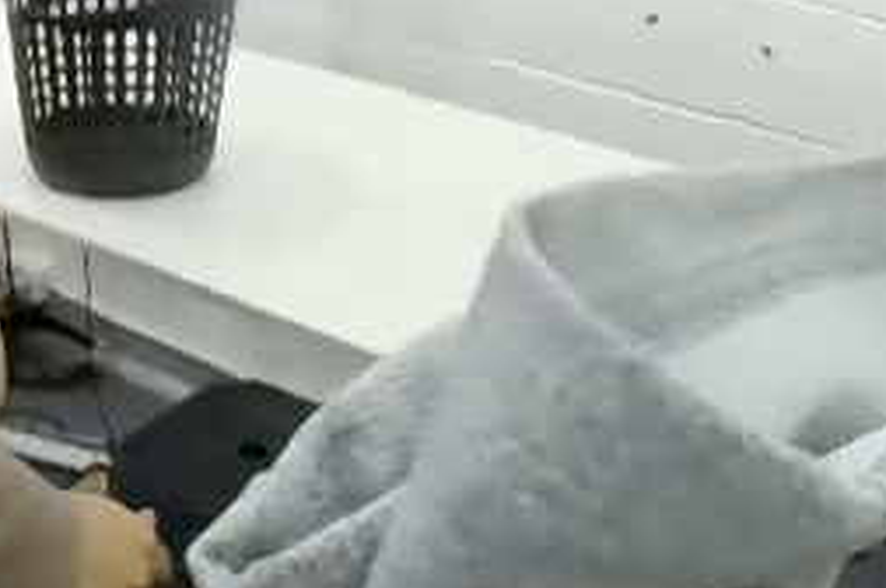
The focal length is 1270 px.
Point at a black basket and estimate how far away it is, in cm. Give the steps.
Pixel: (120, 43)
Edges: (16, 48), (220, 77)
Size in pixels = sqrt((220 - 16)^2 + (77 - 48)^2) = 206 px
True size ≈ 21.2 cm
Distance = focal length * true size / size in pixels = 1270 * 21.2 / 206 = 130.7 cm
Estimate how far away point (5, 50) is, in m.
1.658
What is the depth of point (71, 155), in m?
1.233
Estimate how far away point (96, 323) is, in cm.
265.8
